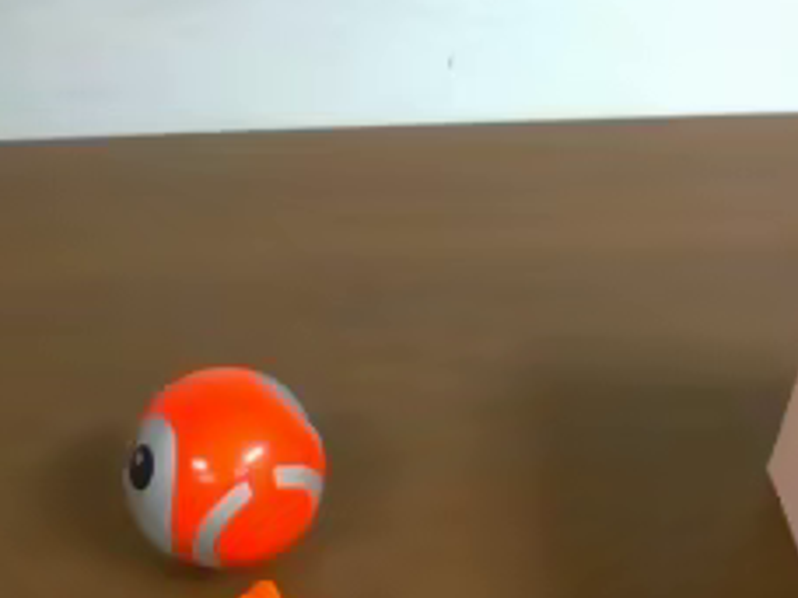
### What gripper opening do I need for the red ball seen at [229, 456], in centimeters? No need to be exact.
Probably around 5 cm.

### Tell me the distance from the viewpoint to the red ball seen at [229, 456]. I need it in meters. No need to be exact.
Around 0.31 m.

